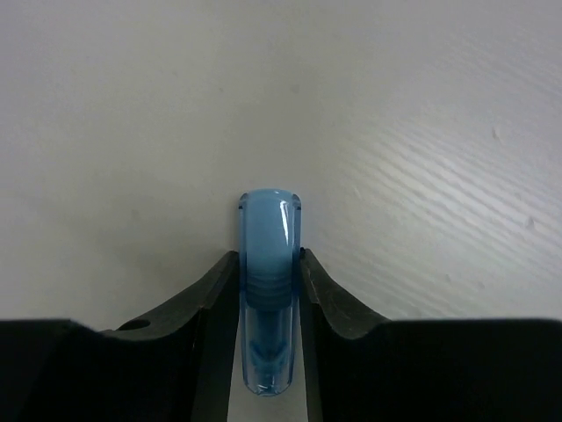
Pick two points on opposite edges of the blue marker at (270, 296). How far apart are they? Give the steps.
Real size ≈ 8.6 cm
Edges: (270, 189), (270, 395)
Size in pixels = 395 − 189 = 206 px
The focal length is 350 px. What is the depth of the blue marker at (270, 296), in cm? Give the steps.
Depth = focal length × real size ÷ size in pixels = 350 × 8.6 ÷ 206 = 14.6 cm
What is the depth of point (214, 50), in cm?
15.5
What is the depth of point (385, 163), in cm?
14.9
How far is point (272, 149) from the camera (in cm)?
15.2
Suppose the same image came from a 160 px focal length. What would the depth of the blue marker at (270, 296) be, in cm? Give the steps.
Depth = focal length × real size ÷ size in pixels = 160 × 8.6 ÷ 206 = 6.7 cm
